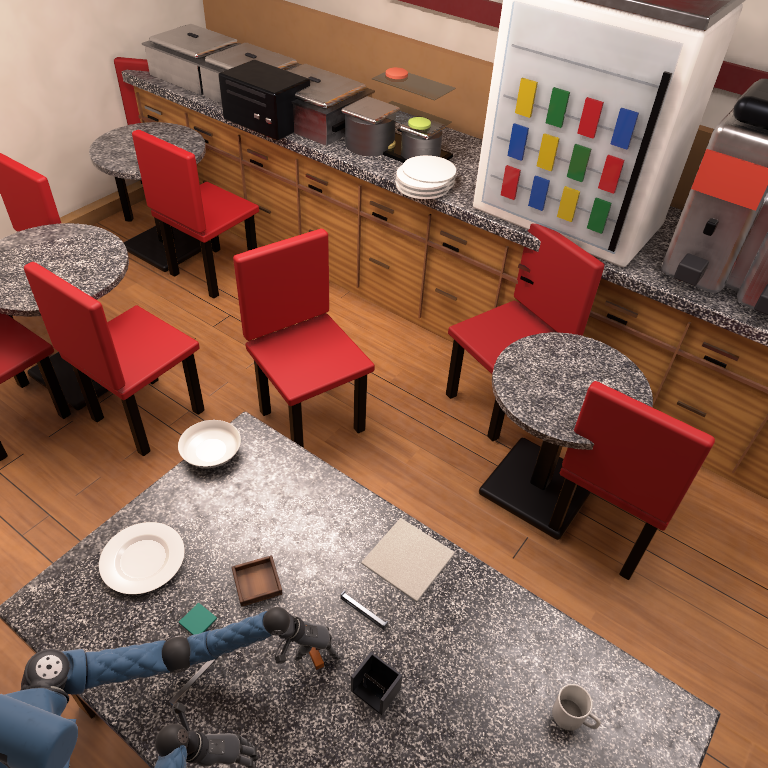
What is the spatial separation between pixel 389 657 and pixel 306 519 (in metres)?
0.544

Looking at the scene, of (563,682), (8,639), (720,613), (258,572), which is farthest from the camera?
(720,613)

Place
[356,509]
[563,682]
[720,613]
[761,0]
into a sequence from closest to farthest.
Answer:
[563,682] < [356,509] < [720,613] < [761,0]

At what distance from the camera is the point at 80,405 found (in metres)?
3.652

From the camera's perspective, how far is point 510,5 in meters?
2.859

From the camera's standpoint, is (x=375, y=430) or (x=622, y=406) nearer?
(x=622, y=406)

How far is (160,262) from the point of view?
4558 millimetres

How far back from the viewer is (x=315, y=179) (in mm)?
4066

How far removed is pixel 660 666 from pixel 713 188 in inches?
76.01

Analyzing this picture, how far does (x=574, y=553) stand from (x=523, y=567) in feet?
0.839

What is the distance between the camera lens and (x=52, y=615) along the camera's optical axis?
2082 mm

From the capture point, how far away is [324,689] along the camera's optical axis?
1.962 m

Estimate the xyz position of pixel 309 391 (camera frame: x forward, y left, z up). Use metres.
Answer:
(3.177, 0.337, -0.034)

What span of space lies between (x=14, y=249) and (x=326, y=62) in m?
2.256

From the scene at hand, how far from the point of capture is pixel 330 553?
2.272m

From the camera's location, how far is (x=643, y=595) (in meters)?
3.048

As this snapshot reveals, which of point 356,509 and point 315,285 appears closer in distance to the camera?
point 356,509

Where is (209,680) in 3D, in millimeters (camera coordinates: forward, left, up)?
(1966, 488, -829)

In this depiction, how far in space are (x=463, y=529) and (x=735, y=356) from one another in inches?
56.27

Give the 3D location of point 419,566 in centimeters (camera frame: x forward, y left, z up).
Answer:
(224.3, -11.3, -58.2)

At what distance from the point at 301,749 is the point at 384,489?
5.335 feet

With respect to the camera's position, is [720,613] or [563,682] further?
[720,613]

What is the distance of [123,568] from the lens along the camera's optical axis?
2196 mm
